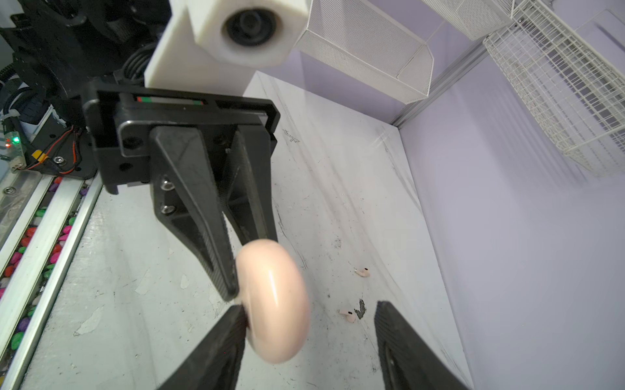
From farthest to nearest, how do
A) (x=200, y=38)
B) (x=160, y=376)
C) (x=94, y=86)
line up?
(x=160, y=376) → (x=94, y=86) → (x=200, y=38)

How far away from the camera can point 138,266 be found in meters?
0.291

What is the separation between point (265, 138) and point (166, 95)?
0.053m

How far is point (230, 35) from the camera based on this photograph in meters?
0.078

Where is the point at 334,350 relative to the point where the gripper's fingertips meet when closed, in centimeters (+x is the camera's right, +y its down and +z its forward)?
(4.3, 19.8, 26.8)

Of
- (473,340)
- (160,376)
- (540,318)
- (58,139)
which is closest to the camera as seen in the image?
(160,376)

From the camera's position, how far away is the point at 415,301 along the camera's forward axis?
485 millimetres

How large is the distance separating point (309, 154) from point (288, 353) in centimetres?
45.6

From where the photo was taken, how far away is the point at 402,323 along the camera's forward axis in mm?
78

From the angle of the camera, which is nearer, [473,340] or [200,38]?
[200,38]

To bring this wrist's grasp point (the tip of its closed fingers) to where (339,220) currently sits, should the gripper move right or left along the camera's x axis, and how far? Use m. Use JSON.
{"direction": "right", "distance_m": 0.067}

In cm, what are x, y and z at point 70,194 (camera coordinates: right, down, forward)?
(-31.9, 0.5, 29.3)

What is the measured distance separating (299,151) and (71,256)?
40.1 centimetres

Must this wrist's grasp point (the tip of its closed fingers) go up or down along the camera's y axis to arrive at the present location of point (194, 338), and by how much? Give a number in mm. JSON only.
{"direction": "down", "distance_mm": 131}

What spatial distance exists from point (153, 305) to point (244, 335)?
270 mm

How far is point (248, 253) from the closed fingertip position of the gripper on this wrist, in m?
0.037

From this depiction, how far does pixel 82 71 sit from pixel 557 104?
0.713 meters

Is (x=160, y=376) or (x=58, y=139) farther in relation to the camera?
(x=58, y=139)

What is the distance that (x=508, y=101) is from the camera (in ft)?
1.704

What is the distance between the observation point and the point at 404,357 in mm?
69

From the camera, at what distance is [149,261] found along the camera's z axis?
300mm

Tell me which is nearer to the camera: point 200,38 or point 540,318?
point 200,38

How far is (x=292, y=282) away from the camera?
92mm

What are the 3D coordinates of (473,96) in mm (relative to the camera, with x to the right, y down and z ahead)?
(450, -240, 595)

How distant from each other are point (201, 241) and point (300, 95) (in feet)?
1.820

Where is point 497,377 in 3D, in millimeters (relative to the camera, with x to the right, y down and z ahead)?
(391, 361, 452)

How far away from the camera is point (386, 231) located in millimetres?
535
